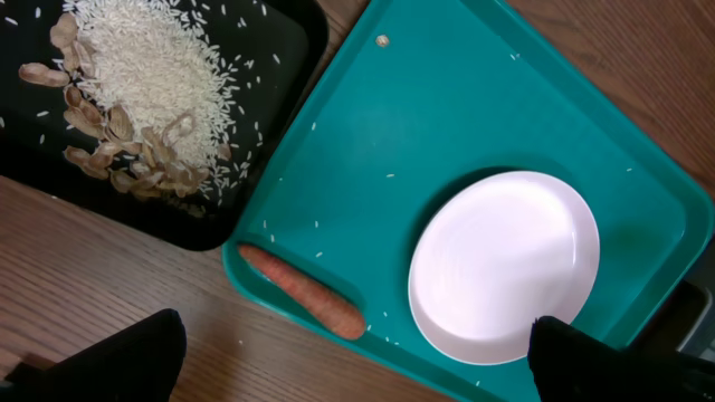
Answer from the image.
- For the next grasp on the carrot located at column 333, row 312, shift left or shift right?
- Left.
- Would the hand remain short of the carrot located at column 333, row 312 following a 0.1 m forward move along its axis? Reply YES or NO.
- YES.
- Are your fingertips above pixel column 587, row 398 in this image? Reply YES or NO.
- YES.
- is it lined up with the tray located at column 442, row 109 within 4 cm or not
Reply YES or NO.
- NO.
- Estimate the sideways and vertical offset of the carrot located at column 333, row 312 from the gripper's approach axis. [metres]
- Left by 0.020 m / down by 0.138 m.
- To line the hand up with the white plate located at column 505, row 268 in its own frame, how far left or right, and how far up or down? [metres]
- Right by 0.139 m / down by 0.134 m.
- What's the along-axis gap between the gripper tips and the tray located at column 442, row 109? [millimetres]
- 226 mm.
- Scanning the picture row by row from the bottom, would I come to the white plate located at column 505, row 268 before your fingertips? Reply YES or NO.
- NO.
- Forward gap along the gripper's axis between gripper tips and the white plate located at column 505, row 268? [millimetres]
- 209 mm.
